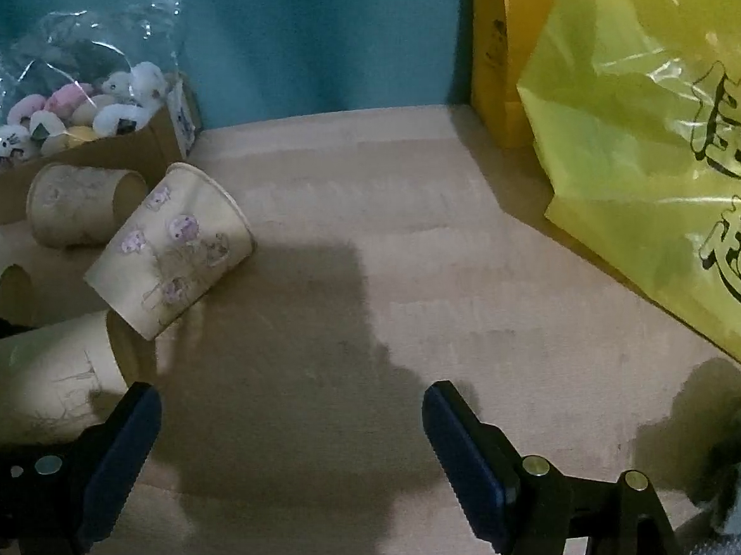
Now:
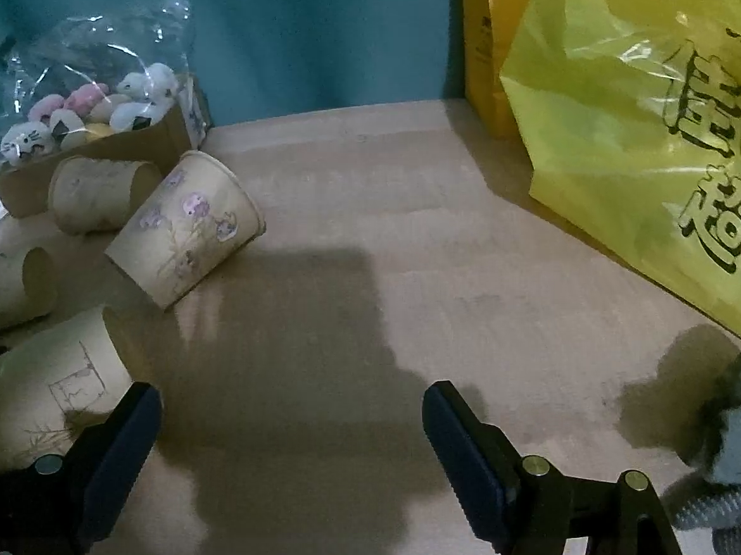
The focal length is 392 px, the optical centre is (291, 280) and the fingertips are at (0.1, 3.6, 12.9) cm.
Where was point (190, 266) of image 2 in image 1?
[178, 294]
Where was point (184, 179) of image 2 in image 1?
[170, 196]
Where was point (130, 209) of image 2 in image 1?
[113, 223]
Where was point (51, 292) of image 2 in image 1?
[31, 310]
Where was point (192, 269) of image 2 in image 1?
[180, 297]
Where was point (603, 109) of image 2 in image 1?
[627, 129]
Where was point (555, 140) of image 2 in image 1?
[575, 160]
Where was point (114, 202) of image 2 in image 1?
[96, 215]
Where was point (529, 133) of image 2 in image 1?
[547, 152]
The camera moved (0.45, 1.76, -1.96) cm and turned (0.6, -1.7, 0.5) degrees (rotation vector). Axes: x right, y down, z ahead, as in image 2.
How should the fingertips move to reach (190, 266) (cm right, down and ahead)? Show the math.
Same point in image 1: (178, 294)
Lens distortion: small
Corrected for the turn = (178, 294) rotated by (-0.6, 1.7, -0.5) degrees = (191, 299)
Parallax in y = 299 - 266 = 33 px
Pixels from centre = 299 - 280 = 19 px
Depth = (focal length * move down - pixels from centre * move ahead) / parallax = (392 * 1.76 - 19 * (-1.96)) / 33 = (689.92 - (-37.24)) / 33 = 727.16 / 33 = 22.0 cm
Right of the camera = (x - centre x) * depth / focal length = (190 - 291) * 22.0 / 392 = -5.7 cm
Down from the camera = (y - centre y) * depth / focal length = (266 - 280) * 22.0 / 392 = -0.8 cm
Offset = (right, down, depth) - fingertips = (-5.7, -0.8, 22.0) - (0.1, 3.6, 12.9) = (-5.8, -4.4, 9.1) cm
Between the fingers? no
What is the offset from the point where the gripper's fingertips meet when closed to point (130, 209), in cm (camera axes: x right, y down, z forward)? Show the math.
Same point in image 1: (113, 223)
Lens distortion: too large to triangulate
Estimated depth ≈ 27.9 cm
Right of the camera ≈ -12.3 cm
Down from the camera ≈ -5.5 cm
Offset = (right, down, depth) - fingertips = (-12.3, -5.5, 27.9) - (0.1, 3.6, 12.9) = (-12.4, -9.1, 15.0) cm
Between the fingers? no
